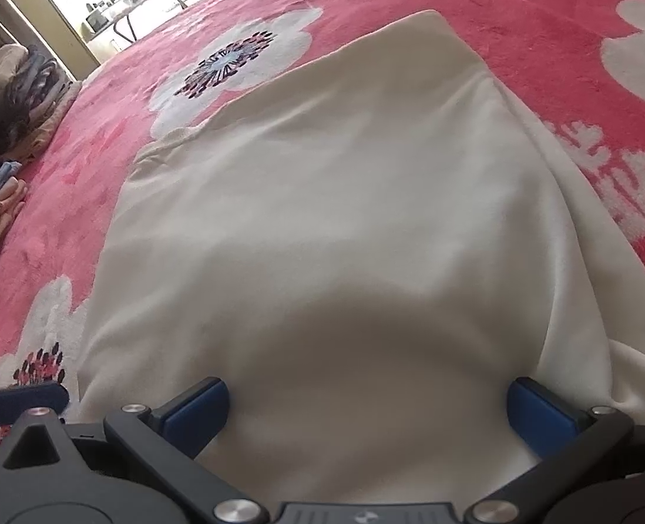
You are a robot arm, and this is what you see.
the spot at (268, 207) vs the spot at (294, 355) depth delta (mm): 52
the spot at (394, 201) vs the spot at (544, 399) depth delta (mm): 75
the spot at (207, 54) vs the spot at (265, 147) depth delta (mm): 283
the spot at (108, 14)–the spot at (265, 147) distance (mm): 2305
